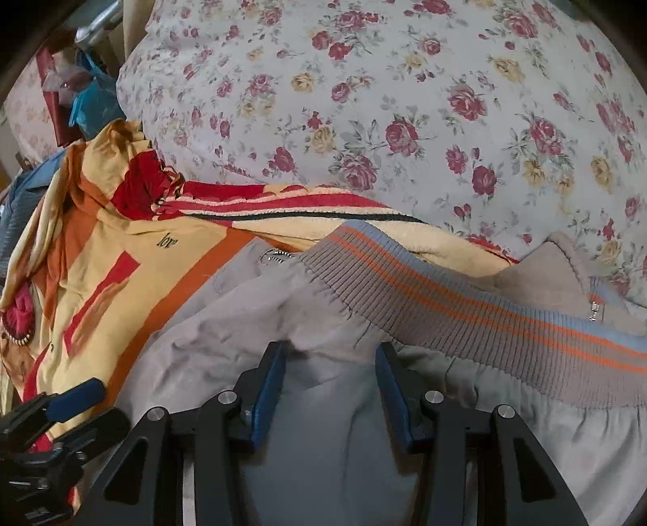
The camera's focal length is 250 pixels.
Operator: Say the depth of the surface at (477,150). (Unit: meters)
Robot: 0.132 meters
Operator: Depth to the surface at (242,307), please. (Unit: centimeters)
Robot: 13.0 centimeters
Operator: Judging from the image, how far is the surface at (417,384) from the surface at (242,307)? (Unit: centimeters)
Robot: 9.5 centimeters
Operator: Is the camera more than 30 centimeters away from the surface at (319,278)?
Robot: nope
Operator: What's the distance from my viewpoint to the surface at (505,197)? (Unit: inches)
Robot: 5.4 inches
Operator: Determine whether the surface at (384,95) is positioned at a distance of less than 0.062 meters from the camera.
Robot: nope
